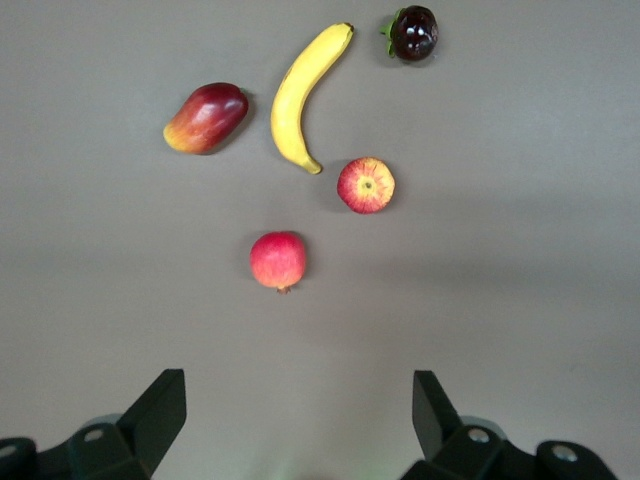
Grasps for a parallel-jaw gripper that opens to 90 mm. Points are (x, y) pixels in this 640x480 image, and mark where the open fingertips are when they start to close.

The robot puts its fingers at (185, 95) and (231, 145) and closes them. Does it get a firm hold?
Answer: Yes

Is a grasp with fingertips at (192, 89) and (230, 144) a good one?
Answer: Yes

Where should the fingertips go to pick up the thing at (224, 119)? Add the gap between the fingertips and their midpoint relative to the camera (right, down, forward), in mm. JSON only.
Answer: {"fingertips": [[186, 95], [231, 144]], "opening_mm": 86, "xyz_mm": [-153, -166, 518]}

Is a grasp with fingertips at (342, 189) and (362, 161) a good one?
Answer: No

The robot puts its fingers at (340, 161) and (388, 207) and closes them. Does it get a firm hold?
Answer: Yes

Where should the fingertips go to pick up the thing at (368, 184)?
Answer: [[335, 201], [394, 166]]

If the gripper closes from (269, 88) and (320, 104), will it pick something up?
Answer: Yes

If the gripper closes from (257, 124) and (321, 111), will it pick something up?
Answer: Yes

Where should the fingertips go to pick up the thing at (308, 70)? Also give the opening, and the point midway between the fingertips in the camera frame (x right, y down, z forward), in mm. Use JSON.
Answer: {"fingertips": [[273, 89], [318, 100]], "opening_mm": 63, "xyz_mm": [-37, -200, 518]}

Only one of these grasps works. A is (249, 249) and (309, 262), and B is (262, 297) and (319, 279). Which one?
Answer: A

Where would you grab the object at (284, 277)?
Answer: [[251, 241], [306, 275]]

